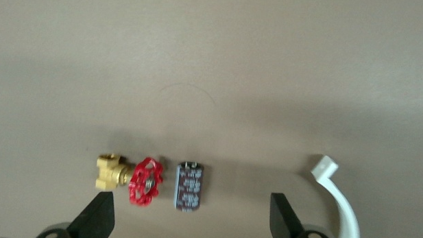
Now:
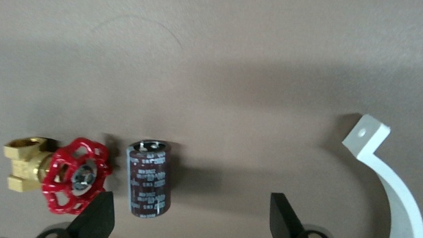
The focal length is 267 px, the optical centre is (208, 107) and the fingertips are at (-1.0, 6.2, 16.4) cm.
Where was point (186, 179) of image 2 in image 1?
[210, 189]
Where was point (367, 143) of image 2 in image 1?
[325, 172]
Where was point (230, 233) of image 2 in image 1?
[237, 228]
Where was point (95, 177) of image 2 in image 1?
[154, 183]
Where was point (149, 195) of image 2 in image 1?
[189, 197]
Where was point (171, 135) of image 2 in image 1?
[203, 159]
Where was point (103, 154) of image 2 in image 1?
[160, 168]
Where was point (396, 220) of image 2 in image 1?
[343, 224]
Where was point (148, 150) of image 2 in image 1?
[191, 168]
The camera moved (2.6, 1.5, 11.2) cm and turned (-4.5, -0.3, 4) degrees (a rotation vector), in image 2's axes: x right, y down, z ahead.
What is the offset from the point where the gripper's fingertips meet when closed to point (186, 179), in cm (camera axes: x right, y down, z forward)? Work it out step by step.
Same point in image 1: (210, 189)
Lens distortion: small
With the camera's turn undone = (210, 189) rotated by (4.5, 0.3, -4) degrees = (216, 166)
Disparity in x = 216 - 186 = 30 px
Pixels from centre = 216 - 208 = 8 px
Depth = (focal length * move right - pixels from centre * move ahead) / disparity = (267 * 2.6 - 8 * 11.2) / 30 = (694.2 - 89.6) / 30 = 604.6 / 30 = 20.2 cm
Right of the camera = (x - centre x) * depth / focal length = (186 - 208) * 20.2 / 267 = -1.7 cm
Down from the camera = (y - centre y) * depth / focal length = (179 - 107) * 20.2 / 267 = 5.4 cm
Offset = (right, down, depth) - fingertips = (-1.7, 5.4, 20.2) - (-1.0, 6.2, 16.4) = (-0.7, -0.8, 3.8) cm
If I closed now, would that point be between the fingertips? no
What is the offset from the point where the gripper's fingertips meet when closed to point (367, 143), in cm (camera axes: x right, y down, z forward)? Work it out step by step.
Same point in image 1: (325, 172)
Lens distortion: small
With the camera's turn undone = (325, 172) rotated by (4.5, 0.3, -4) degrees = (328, 142)
Disparity in x = 328 - 367 = -39 px
Pixels from centre = 328 - 208 = 120 px
Depth = (focal length * move right - pixels from centre * move ahead) / disparity = (267 * 2.6 - 120 * 11.2) / (-39) = (694.2 - 1344) / (-39) = -649.8 / (-39) = 16.7 cm
Right of the camera = (x - centre x) * depth / focal length = (367 - 208) * 16.7 / 267 = 9.9 cm
Down from the camera = (y - centre y) * depth / focal length = (143 - 107) * 16.7 / 267 = 2.3 cm
Offset = (right, down, depth) - fingertips = (9.9, 2.3, 16.7) - (-1.0, 6.2, 16.4) = (10.9, -3.9, 0.3) cm
If I closed now, would that point be between the fingertips? no
